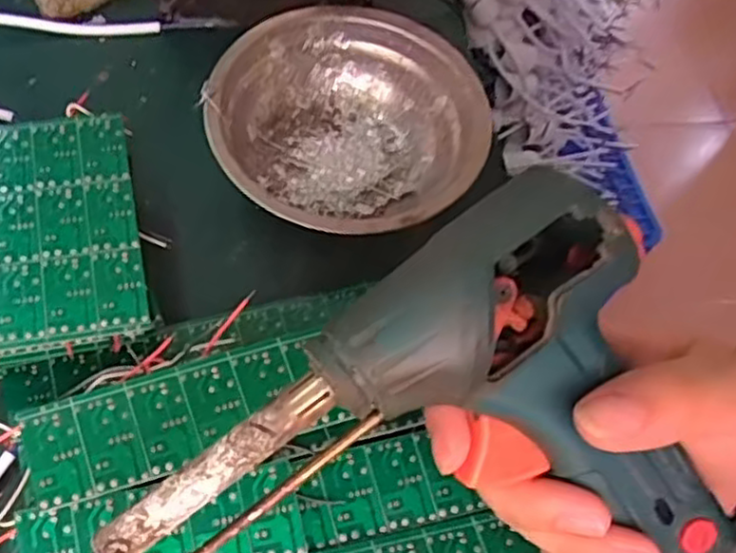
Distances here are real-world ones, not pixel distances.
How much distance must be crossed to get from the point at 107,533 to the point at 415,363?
101 millimetres

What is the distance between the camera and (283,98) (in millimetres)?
386

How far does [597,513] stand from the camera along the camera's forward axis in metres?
0.229

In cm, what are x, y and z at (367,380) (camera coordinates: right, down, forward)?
(-0.1, 3.0, 20.2)

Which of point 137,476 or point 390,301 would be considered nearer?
point 390,301

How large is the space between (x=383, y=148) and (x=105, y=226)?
15.8 cm

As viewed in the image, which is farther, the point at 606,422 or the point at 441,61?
the point at 441,61

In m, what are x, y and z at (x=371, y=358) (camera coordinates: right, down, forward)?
(0.000, 0.023, 0.201)

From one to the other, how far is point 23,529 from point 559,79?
811 mm

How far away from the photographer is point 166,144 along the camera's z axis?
368 millimetres

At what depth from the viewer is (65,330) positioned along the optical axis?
26.4cm

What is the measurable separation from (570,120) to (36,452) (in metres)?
0.852

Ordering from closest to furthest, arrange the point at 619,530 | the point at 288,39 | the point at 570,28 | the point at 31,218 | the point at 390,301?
1. the point at 390,301
2. the point at 619,530
3. the point at 31,218
4. the point at 288,39
5. the point at 570,28

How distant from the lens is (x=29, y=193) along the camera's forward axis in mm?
294

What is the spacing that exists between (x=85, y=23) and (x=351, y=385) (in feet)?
1.027

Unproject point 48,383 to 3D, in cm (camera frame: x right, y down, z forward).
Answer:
(-13.4, 4.4, 27.8)

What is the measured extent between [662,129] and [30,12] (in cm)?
130.9

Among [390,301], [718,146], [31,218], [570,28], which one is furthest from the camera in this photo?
[718,146]

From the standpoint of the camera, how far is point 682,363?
0.230 metres

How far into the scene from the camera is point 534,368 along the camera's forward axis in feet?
0.719

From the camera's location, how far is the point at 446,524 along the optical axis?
0.278 meters

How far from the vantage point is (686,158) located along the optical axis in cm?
156.5

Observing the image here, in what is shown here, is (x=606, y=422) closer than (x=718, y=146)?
Yes
